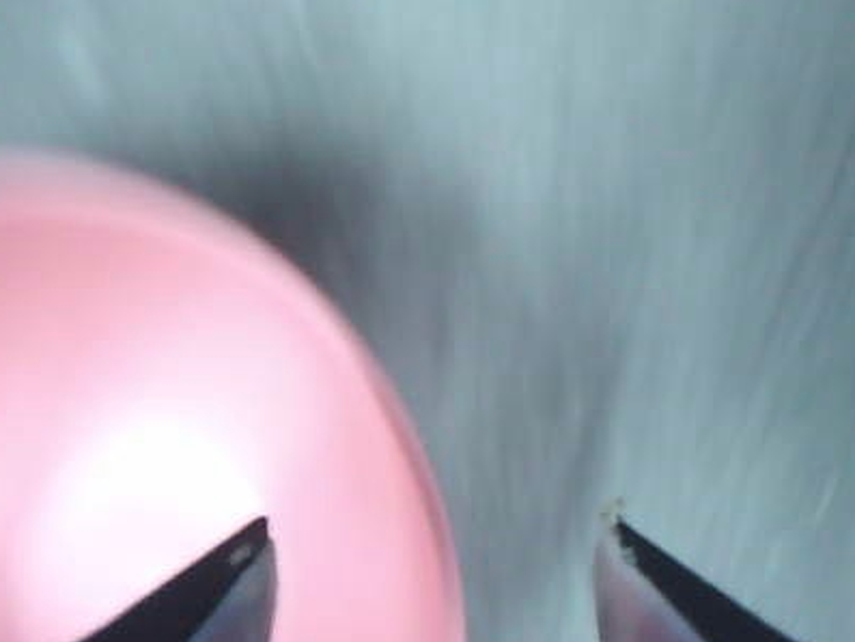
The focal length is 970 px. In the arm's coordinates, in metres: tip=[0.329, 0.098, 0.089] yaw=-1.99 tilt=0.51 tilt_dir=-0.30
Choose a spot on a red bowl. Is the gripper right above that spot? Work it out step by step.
Red bowl: at (9, 487)
Going straight down, the gripper lands at: (459, 519)
Error right in the image ~ -0.100 m
Error up in the image ~ 0.007 m
Image right, in the arm's axes = (cos(yaw), sin(yaw)) = (cos(-1.99), sin(-1.99)) = (-0.407, -0.913)
Image up, in the arm's axes = (-sin(yaw), cos(yaw)) = (0.913, -0.407)
Move = error right * image right + error up * image up = -0.100 * (-0.407, -0.913) + 0.007 * (0.913, -0.407) = (0.047, 0.088) m
New position = tip + move = (0.329, 0.098) + (0.047, 0.088) = (0.376, 0.186) m
Distance to move = sqrt(0.047**2 + 0.088**2) = 0.100 m
Lined up (within 0.02 m)? 0.100 >= 0.02, so no
